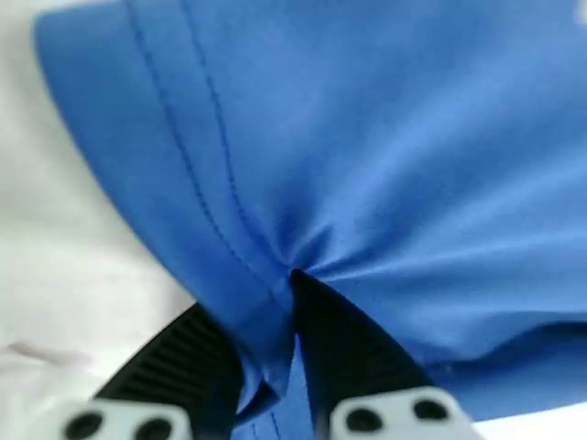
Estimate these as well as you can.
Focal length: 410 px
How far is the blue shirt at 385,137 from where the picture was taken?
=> approximately 10.1 centimeters
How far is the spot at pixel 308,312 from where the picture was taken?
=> approximately 10.5 centimeters
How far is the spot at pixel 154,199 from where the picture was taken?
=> approximately 9.8 centimeters
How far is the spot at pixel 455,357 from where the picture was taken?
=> approximately 14.0 centimeters
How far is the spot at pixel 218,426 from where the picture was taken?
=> approximately 8.7 centimeters
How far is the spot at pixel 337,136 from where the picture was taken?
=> approximately 9.9 centimeters
